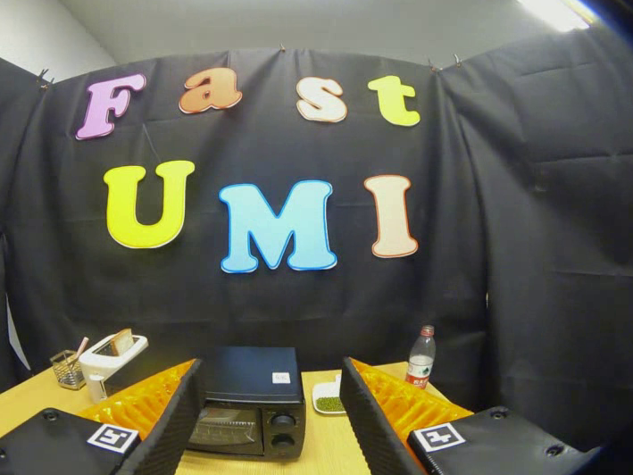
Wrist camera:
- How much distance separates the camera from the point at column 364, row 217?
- about 91.4cm
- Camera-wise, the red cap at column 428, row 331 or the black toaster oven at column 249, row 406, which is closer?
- the black toaster oven
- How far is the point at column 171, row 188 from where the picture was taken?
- about 79.0cm
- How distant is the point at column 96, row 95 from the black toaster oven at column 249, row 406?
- about 125.0cm
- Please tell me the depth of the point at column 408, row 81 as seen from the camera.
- about 97.9cm
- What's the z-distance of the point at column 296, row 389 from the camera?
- about 38.3cm
